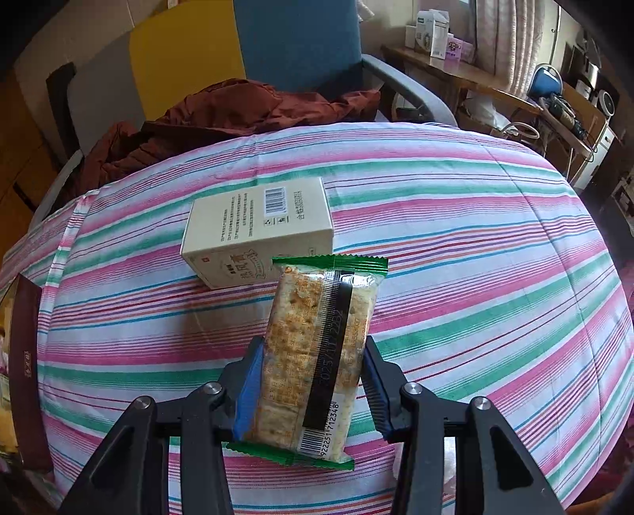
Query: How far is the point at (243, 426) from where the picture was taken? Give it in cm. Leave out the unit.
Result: 7.1
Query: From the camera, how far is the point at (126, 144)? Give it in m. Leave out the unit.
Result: 0.355
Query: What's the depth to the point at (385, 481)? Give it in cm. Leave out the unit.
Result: 10.8
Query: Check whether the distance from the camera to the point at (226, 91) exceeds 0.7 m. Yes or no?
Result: no
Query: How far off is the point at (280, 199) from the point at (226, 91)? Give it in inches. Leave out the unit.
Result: 13.9
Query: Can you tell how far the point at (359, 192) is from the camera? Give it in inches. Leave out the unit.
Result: 8.7
